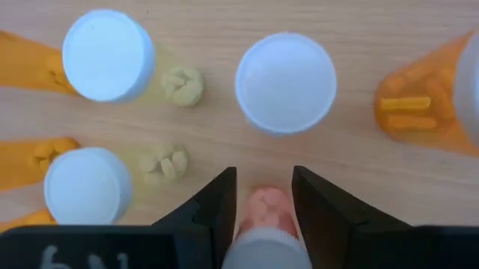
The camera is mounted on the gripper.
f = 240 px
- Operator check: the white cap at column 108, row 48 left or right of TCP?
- Left.
